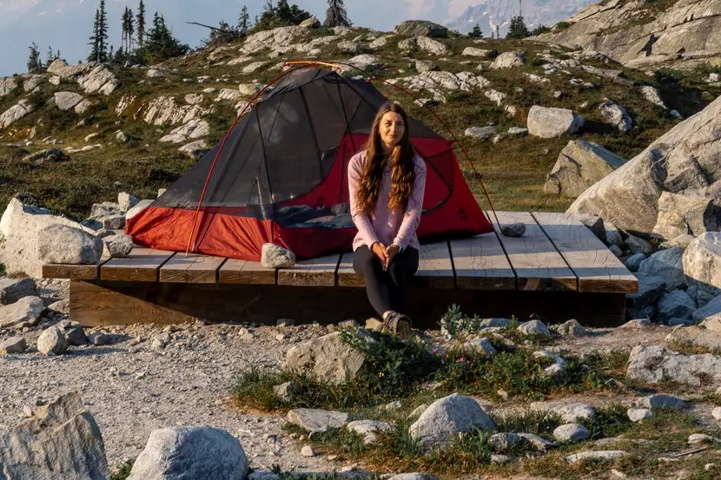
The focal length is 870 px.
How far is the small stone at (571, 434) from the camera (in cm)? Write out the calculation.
Edge pixels: (552, 435), (590, 431)
True size ~ 24.2 cm
Size in pixels = sqrt((590 - 552)**2 + (435 - 431)**2) = 38 px
Depth = focal length * true size / size in pixels = 870 * 24.2 / 38 = 554.1 cm
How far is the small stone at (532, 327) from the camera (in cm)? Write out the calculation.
Edge pixels: (516, 329), (550, 332)
True size ~ 32.2 cm
Size in pixels = sqrt((550 - 516)**2 + (332 - 329)**2) = 34 px
Depth = focal length * true size / size in pixels = 870 * 32.2 / 34 = 823.9 cm
